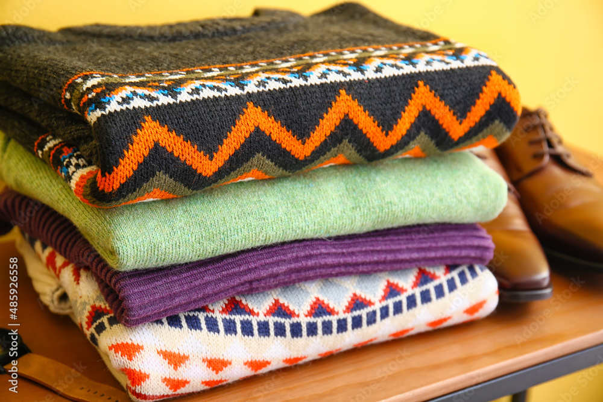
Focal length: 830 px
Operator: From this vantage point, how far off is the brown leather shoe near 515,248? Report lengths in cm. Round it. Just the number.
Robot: 81
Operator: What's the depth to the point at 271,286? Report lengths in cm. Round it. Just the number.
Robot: 69
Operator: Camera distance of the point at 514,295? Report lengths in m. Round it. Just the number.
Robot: 0.79
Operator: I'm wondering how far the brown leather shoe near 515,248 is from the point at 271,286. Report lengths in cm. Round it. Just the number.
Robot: 26
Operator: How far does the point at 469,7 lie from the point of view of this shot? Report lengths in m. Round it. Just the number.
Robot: 1.12
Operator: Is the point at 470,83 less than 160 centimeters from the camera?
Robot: Yep
